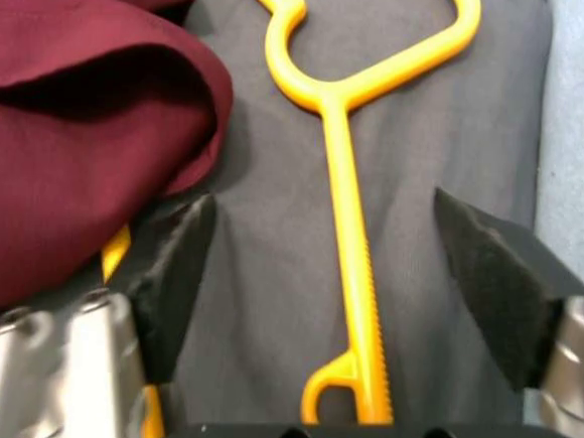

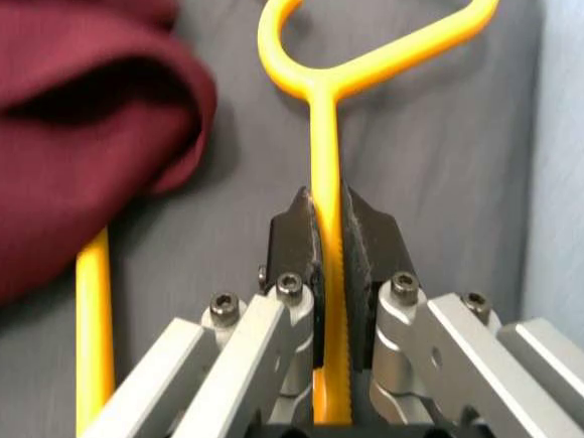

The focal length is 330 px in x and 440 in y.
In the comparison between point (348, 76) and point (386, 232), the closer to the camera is point (386, 232).
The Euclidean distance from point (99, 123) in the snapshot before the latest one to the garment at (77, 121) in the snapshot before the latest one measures 0.008 m.
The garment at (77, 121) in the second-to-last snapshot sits 0.126 m from the camera.
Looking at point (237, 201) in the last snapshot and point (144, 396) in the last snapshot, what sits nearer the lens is point (144, 396) in the last snapshot.
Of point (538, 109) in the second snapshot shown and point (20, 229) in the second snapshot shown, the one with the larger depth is point (538, 109) in the second snapshot shown.
